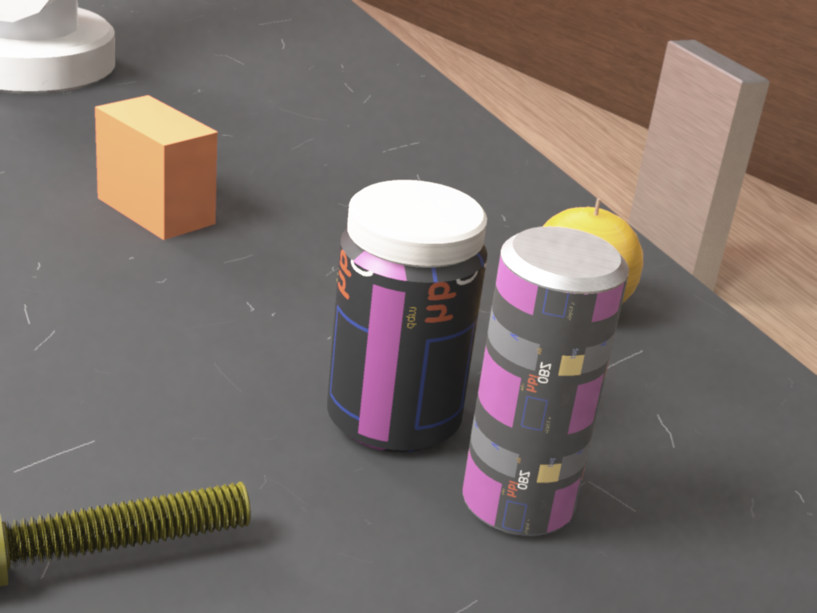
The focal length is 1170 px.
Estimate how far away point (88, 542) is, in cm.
47.4
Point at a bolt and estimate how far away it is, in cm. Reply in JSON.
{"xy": [124, 524], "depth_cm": 48.0}
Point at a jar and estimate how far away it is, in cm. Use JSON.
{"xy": [405, 314], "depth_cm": 52.8}
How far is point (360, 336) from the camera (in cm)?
54.2
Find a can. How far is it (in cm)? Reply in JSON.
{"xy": [542, 377], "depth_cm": 48.2}
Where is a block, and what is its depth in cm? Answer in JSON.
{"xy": [156, 166], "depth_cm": 71.8}
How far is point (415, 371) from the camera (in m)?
0.543
